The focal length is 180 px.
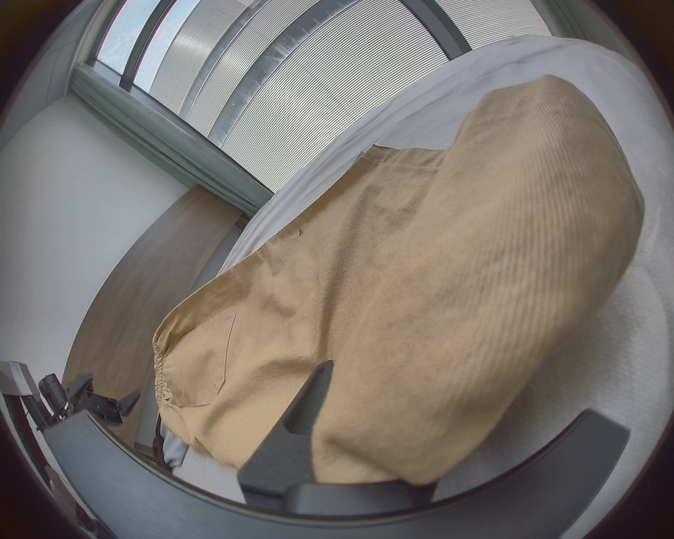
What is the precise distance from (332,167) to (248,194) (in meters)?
0.961

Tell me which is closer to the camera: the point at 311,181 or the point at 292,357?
the point at 292,357

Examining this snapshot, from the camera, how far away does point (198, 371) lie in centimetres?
14.9

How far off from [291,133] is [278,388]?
3.823 ft

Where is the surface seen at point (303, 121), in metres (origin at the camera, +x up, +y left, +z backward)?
(0.808, 0.178, -0.823)

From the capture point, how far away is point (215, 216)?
101.9 centimetres

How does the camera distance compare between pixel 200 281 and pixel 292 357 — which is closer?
pixel 292 357

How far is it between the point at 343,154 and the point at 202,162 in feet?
3.446

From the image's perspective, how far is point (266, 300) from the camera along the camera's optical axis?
16.3cm

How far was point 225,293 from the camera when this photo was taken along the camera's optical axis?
20.8 centimetres

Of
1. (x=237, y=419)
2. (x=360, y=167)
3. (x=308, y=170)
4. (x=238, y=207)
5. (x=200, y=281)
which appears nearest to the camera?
(x=237, y=419)

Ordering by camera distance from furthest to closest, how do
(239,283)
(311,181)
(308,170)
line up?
(308,170)
(311,181)
(239,283)

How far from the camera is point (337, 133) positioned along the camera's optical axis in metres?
0.864

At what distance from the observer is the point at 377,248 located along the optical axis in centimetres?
10.6

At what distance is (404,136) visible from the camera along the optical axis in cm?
19.0

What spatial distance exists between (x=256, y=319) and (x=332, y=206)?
13.5 centimetres

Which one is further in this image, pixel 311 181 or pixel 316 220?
pixel 311 181

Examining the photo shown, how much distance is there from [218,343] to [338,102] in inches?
43.88

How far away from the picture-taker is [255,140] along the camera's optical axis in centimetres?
90.0

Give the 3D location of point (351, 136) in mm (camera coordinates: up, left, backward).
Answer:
(391, -44, -462)

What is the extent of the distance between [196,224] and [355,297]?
3.976 feet

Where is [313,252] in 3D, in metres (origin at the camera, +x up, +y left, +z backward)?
(0.015, 0.020, -0.157)

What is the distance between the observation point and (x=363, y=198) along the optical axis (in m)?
0.139
